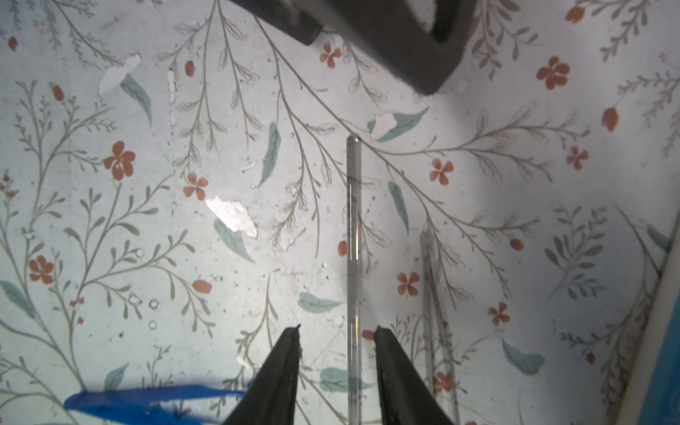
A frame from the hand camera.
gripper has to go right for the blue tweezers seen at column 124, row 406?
no
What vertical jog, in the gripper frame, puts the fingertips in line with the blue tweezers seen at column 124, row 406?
Move the gripper 7.0cm down.
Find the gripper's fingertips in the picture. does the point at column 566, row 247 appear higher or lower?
The point at column 566, row 247 is higher in the picture.
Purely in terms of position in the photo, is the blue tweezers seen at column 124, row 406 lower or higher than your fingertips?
In the photo, the blue tweezers seen at column 124, row 406 appears lower than the fingertips.
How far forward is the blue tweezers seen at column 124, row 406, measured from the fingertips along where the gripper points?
The blue tweezers seen at column 124, row 406: 1.3cm.
